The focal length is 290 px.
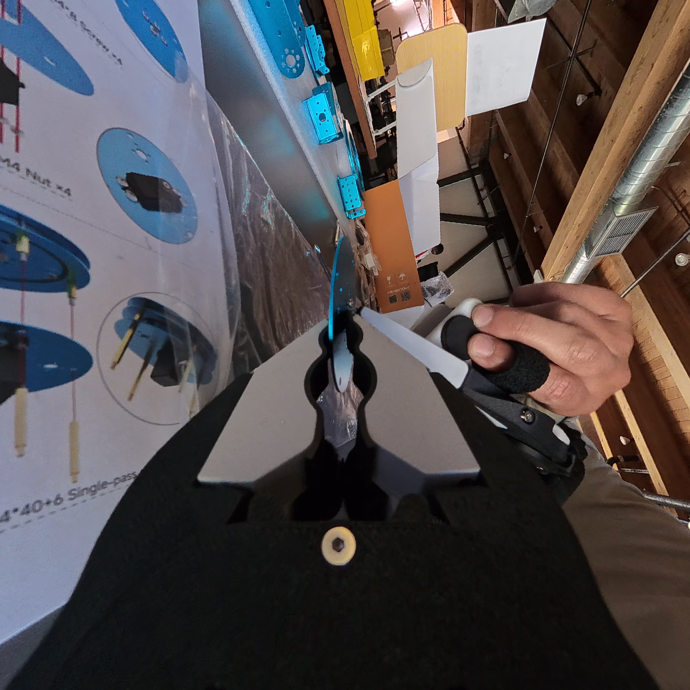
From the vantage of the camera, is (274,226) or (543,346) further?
(274,226)

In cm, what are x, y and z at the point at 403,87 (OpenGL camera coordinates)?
(13.3, 58.4, -65.5)

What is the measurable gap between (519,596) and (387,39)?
22.716 feet

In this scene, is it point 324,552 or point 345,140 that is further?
point 345,140

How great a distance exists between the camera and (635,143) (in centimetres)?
267.0

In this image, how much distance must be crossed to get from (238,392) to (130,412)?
1.26 inches

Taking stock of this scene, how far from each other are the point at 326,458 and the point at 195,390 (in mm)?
116

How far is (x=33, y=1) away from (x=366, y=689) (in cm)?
17.2

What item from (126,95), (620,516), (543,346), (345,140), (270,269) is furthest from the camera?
(345,140)

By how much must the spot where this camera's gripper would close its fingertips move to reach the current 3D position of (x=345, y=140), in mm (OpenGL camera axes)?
(1, 292, -282)

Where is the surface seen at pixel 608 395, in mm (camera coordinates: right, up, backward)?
(154, -30, -170)

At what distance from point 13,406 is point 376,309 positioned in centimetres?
46.7

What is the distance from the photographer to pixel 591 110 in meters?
3.828

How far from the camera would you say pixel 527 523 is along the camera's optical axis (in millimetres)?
57

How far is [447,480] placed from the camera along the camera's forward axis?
0.212 ft

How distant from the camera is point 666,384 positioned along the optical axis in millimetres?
3542

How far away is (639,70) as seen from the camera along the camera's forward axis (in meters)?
2.265

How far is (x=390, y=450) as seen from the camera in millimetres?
70

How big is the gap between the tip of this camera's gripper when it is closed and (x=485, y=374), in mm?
82

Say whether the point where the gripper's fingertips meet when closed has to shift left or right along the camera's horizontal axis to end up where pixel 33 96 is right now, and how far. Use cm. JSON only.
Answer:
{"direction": "left", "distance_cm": 8.3}

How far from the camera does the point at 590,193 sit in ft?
10.407

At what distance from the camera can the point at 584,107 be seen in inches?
156.32

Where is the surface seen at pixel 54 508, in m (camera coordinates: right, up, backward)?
(-0.066, -0.037, -0.066)

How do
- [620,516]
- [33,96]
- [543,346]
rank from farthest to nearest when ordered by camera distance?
[620,516], [543,346], [33,96]

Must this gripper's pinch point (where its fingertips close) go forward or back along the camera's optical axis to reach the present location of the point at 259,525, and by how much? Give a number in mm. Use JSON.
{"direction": "back", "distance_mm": 100}

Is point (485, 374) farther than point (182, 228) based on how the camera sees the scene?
Yes

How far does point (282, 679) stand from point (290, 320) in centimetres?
17.3
